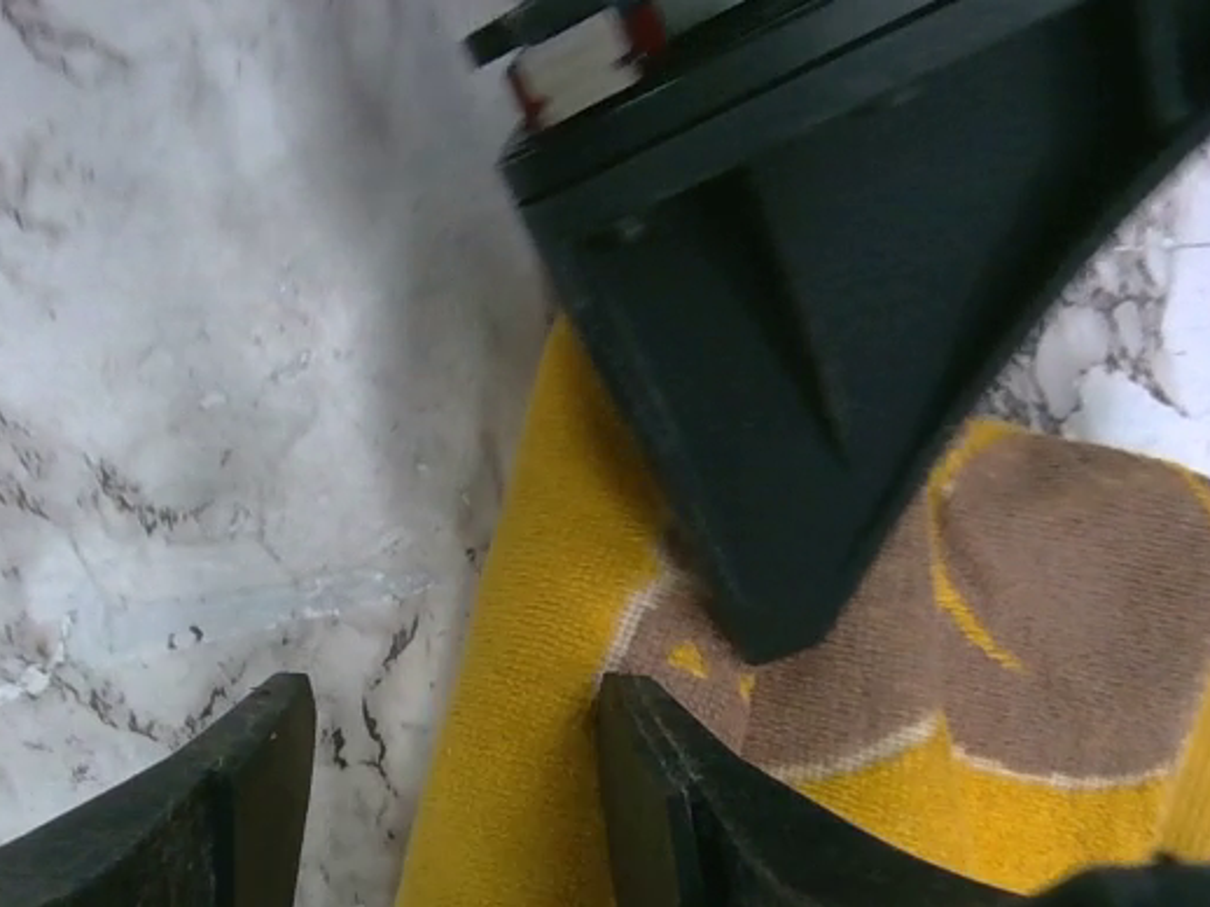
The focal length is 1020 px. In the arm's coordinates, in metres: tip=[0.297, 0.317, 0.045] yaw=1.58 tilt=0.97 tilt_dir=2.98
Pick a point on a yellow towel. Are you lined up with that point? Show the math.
Yellow towel: pixel (1031, 718)
Going straight down, the gripper lands at: (447, 690)
Error right in the picture ≈ 0.107 m
Error up in the picture ≈ -0.007 m
Picture right, in the arm's axes = (cos(yaw), sin(yaw)) = (cos(1.58), sin(1.58)) = (-0.009, 1.000)
Picture up, in the arm's axes = (-sin(yaw), cos(yaw)) = (-1.000, -0.009)
Move = error right × picture right + error up × picture up = 0.107 × (-0.009, 1.000) + (-0.007) × (-1.000, -0.009) = (0.006, 0.107) m
Target = tip + move = (0.297, 0.317) + (0.006, 0.107) = (0.303, 0.424) m
Length of the move = √(0.006² + 0.107²) = 0.107 m
Lined up (within 0.02 m)? 0.107 ≥ 0.02, so no
